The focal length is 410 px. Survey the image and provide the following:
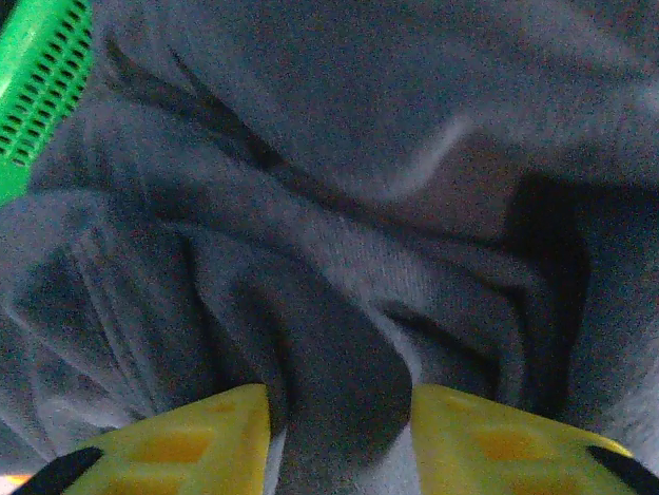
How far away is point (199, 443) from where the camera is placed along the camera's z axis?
0.070 meters

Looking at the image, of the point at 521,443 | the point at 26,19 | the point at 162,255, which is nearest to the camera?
the point at 521,443

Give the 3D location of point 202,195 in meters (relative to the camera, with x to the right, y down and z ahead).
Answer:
(-0.030, -0.012, 0.099)

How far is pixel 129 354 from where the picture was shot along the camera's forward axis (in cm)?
8.7

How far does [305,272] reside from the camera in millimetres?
93

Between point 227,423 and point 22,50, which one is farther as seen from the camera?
point 22,50

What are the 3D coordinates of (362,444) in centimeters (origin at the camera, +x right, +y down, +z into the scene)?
(0.7, 4.5, 9.3)

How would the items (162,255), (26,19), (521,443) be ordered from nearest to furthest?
(521,443), (162,255), (26,19)

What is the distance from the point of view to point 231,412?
0.076 m

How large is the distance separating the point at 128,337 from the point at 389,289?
57mm

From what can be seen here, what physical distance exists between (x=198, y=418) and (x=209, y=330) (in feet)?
0.073

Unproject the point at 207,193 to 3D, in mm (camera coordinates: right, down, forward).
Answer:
(-29, -13, 99)

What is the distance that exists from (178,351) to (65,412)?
0.130 ft

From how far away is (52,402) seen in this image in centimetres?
10.0

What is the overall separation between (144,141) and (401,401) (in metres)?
0.090

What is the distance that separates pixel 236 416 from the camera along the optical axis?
0.074 m

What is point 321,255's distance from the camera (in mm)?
94

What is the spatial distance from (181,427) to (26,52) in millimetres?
266

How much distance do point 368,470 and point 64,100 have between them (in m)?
0.280

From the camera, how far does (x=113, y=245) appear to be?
0.088m

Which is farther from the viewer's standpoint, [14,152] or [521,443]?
[14,152]

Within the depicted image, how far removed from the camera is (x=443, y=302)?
9.2cm

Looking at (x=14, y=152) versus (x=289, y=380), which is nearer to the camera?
(x=289, y=380)
